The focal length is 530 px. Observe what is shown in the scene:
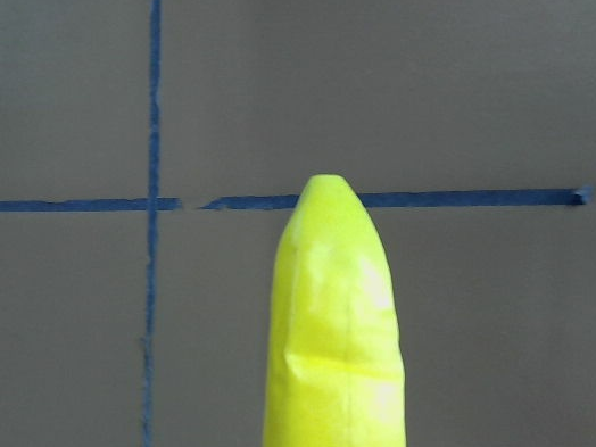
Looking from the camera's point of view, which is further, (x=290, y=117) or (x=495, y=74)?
(x=290, y=117)

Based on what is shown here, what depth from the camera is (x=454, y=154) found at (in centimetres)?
35.2

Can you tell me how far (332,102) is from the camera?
38.0 centimetres

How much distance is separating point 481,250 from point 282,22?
0.218 metres

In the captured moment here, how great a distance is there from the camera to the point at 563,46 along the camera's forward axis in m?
0.337

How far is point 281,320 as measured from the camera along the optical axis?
11.9cm

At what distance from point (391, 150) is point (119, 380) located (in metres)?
0.279

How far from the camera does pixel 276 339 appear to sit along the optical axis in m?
0.118

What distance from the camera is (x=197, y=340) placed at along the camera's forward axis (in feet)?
1.308

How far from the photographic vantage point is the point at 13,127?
470 mm

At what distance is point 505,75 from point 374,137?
0.090 m

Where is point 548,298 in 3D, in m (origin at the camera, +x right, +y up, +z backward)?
(0.153, -0.046, -0.328)

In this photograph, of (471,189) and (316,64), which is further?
(316,64)

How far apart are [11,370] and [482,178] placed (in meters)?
0.418

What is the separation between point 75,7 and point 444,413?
1.448 feet

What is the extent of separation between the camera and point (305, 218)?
13.2 cm

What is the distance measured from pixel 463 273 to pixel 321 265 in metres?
0.247

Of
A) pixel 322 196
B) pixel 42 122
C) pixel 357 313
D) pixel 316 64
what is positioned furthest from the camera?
pixel 42 122

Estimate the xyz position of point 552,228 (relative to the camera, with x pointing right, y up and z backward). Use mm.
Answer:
(156, -3, -331)

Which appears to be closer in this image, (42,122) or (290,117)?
(290,117)

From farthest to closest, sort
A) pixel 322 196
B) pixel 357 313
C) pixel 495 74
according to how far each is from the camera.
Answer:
1. pixel 495 74
2. pixel 322 196
3. pixel 357 313

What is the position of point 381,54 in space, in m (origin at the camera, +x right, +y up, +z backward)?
(0.058, 0.118, -0.372)

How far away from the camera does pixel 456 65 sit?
1.167ft
